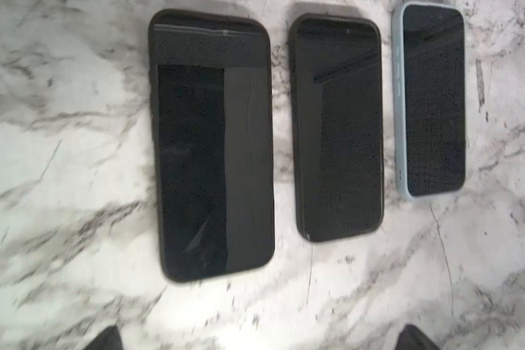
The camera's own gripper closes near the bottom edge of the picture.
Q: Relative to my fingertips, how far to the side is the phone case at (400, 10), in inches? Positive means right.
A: 4.6
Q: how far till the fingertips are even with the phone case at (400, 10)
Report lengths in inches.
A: 8.1
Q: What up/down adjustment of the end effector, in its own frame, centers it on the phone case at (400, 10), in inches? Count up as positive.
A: 3.1
